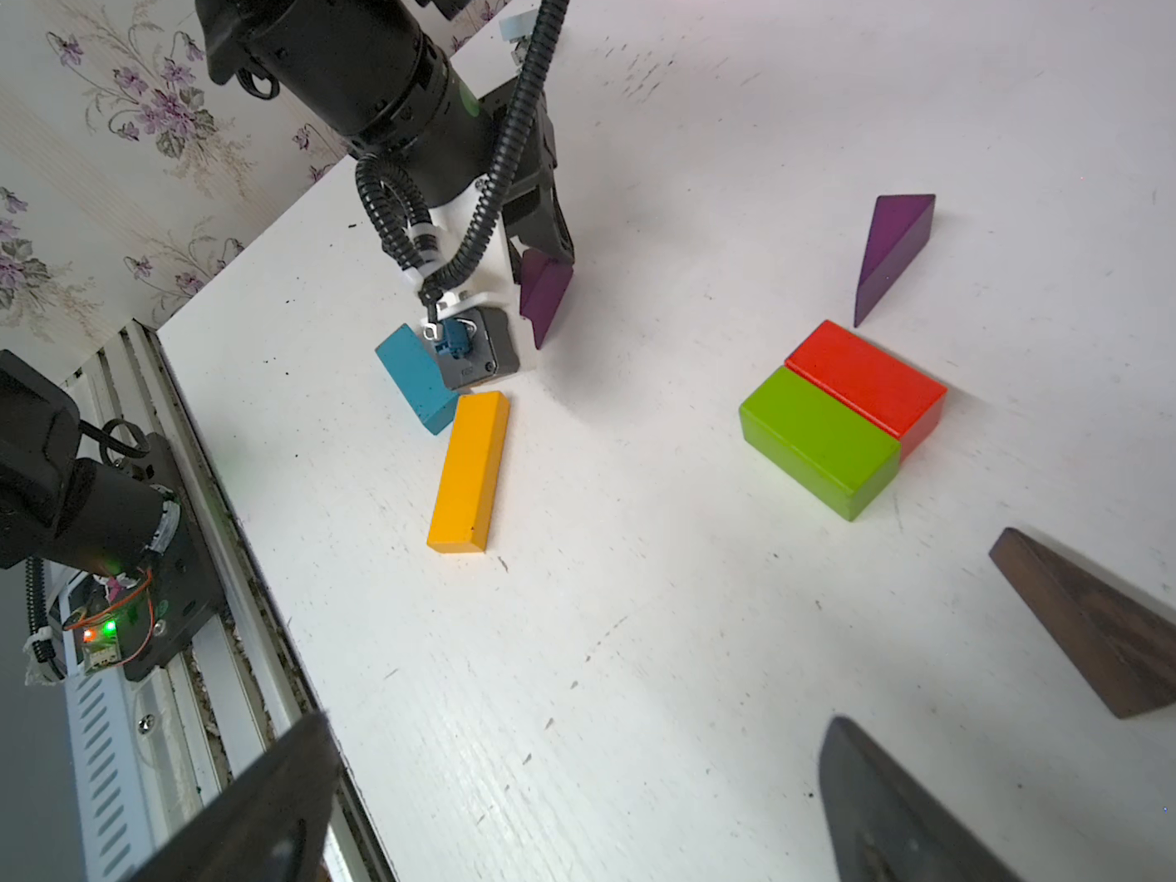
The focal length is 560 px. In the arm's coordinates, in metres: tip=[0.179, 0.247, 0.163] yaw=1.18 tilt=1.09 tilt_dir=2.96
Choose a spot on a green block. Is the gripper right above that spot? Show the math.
Green block: at (803, 427)
Where the gripper would land: (709, 797)
Error right in the picture ≈ 0.062 m
Error up in the picture ≈ 0.127 m
Picture right, in the arm's axes = (cos(yaw), sin(yaw)) = (cos(1.18), sin(1.18)) = (0.381, 0.925)
Picture up, in the arm's axes = (-sin(yaw), cos(yaw)) = (-0.925, 0.381)
Move = error right × picture right + error up × picture up = 0.062 × (0.381, 0.925) + 0.127 × (-0.925, 0.381) = (-0.094, 0.106) m
Target = tip + move = (0.179, 0.247) + (-0.094, 0.106) = (0.085, 0.353) m
Length of the move = √((-0.094)² + 0.106²) = 0.142 m
Lined up (within 0.02 m)? 0.142 ≥ 0.02, so no
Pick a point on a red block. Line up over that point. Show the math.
Red block: at (886, 389)
Where the gripper would land: (709, 797)
Error right in the picture ≈ 0.097 m
Error up in the picture ≈ 0.137 m
Picture right, in the arm's axes = (cos(yaw), sin(yaw)) = (cos(1.18), sin(1.18)) = (0.381, 0.925)
Picture up, in the arm's axes = (-sin(yaw), cos(yaw)) = (-0.925, 0.381)
Move = error right × picture right + error up × picture up = 0.097 × (0.381, 0.925) + 0.137 × (-0.925, 0.381) = (-0.090, 0.142) m
Target = tip + move = (0.179, 0.247) + (-0.090, 0.142) = (0.089, 0.389) m
Length of the move = √((-0.090)² + 0.142²) = 0.168 m
Lined up before moving (within 0.02 m)? 0.168 ≥ 0.02, so no
